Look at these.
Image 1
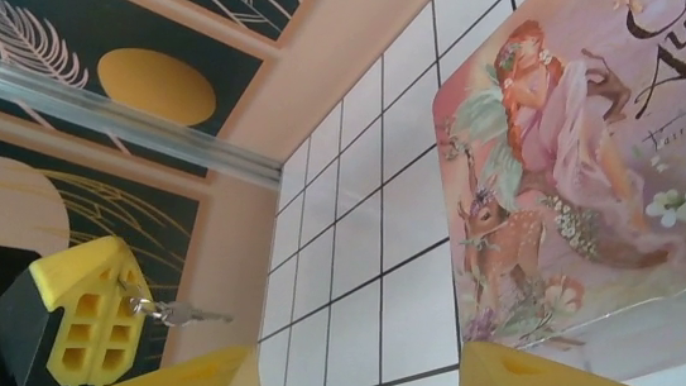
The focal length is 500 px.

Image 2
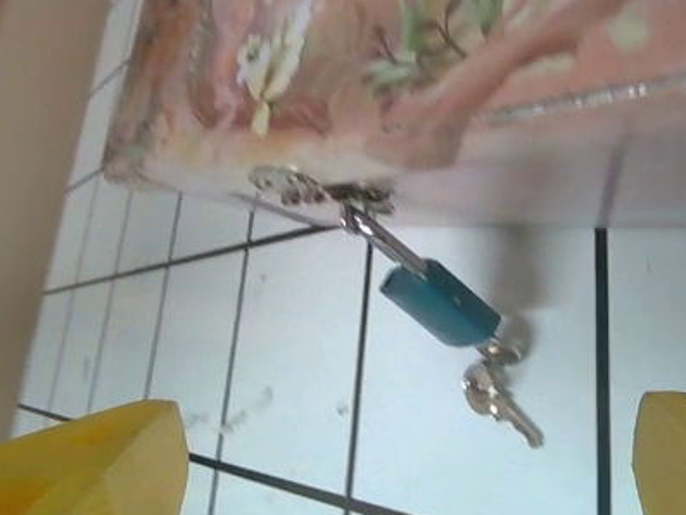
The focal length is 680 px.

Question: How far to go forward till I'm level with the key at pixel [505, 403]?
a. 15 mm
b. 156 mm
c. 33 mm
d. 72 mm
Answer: d

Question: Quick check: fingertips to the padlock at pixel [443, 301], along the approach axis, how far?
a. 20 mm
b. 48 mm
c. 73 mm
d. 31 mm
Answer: c

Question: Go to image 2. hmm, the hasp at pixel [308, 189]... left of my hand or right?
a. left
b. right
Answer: a

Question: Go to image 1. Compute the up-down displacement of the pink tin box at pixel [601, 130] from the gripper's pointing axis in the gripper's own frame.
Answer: 2 mm up

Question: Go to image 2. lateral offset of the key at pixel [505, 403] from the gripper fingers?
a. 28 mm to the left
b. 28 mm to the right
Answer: b

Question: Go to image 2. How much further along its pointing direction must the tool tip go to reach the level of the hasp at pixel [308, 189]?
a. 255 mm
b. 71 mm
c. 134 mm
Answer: b

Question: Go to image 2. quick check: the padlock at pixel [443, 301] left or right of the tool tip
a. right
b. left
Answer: a

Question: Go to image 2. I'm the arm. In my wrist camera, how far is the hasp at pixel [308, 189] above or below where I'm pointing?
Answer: 1 mm up

